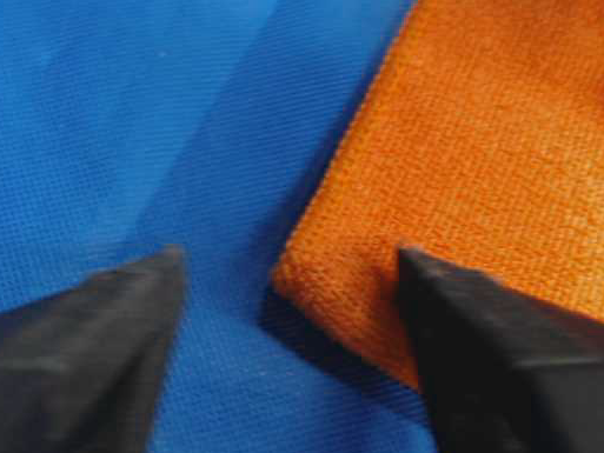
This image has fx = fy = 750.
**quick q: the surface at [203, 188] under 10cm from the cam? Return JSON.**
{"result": false}

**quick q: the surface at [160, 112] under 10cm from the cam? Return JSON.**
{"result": false}

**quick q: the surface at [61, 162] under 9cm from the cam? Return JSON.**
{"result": false}

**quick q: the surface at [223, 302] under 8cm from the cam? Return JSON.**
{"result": false}

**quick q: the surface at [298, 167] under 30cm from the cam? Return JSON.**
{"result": true}

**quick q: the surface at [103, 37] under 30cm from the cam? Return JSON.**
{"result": true}

